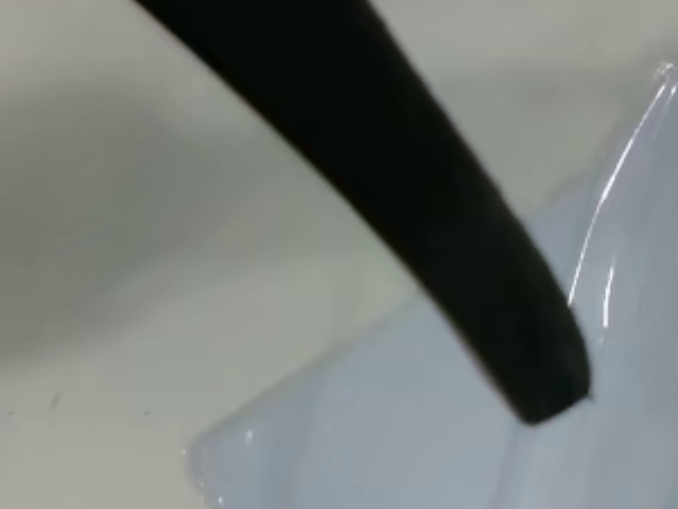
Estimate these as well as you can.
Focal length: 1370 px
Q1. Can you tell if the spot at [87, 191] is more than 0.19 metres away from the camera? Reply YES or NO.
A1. YES.

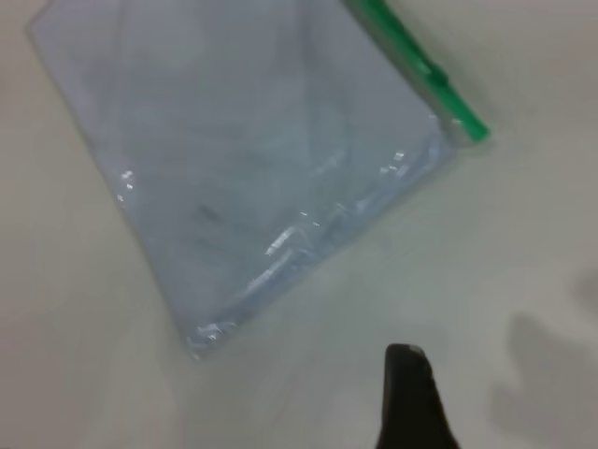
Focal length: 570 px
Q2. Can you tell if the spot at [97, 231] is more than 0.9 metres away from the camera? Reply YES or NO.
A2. NO.

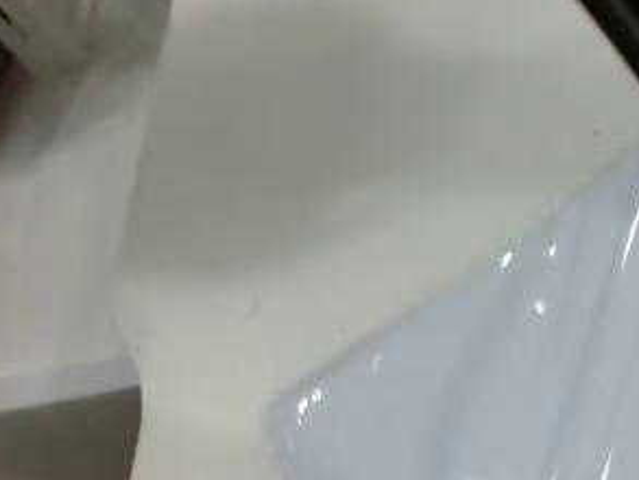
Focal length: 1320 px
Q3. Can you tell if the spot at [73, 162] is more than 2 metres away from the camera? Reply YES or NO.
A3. NO.

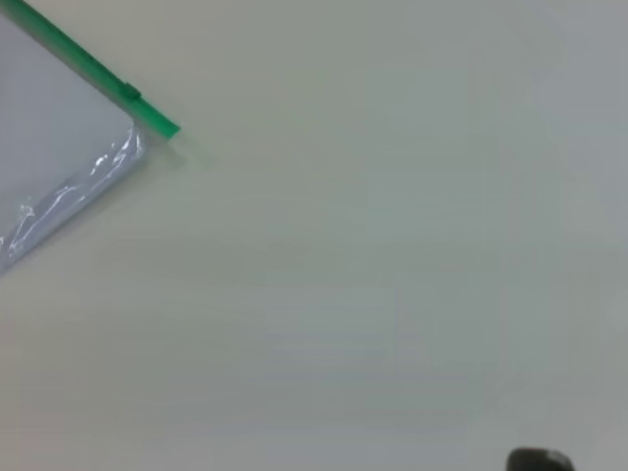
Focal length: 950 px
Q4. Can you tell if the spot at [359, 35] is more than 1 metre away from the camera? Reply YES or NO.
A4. NO.

